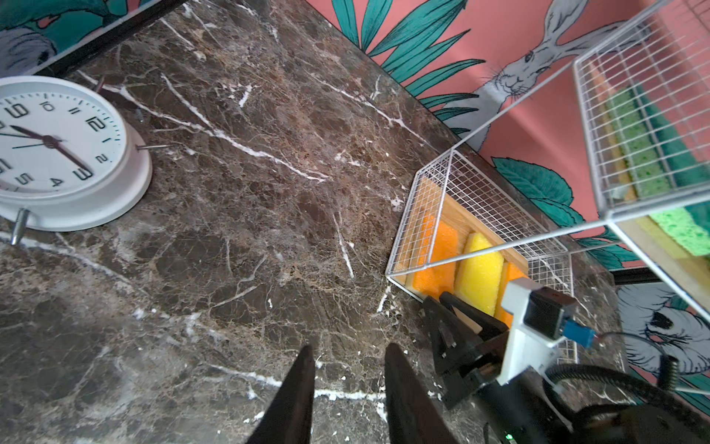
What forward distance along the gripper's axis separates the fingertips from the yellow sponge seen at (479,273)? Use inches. About 10.0in.
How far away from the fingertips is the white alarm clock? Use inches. About 10.2in.
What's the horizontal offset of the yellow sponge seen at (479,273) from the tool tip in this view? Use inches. Right: 8.5in.
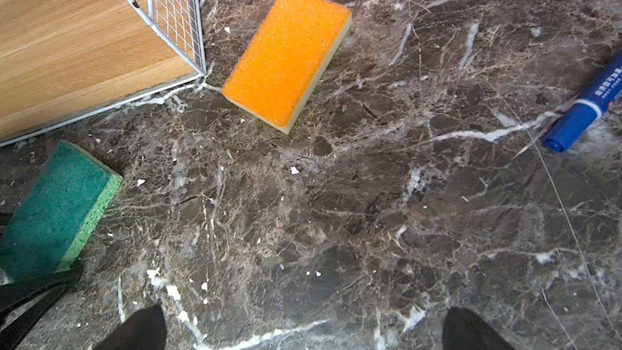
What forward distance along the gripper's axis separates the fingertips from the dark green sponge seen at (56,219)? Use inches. About 6.6in.
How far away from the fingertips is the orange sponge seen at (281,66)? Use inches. About 8.5in.
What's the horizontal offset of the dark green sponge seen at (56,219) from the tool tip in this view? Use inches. Left: 8.6in.
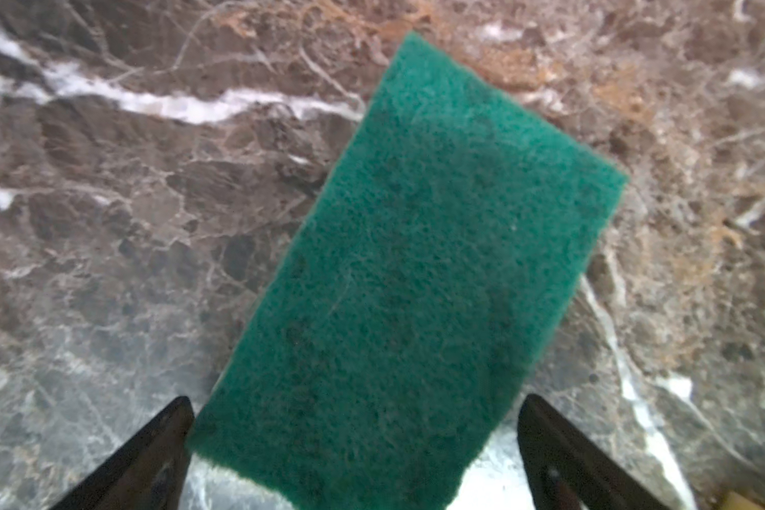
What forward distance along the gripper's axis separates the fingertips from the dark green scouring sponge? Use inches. About 0.9in.
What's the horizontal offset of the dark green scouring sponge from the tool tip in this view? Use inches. Right: 0.8in.
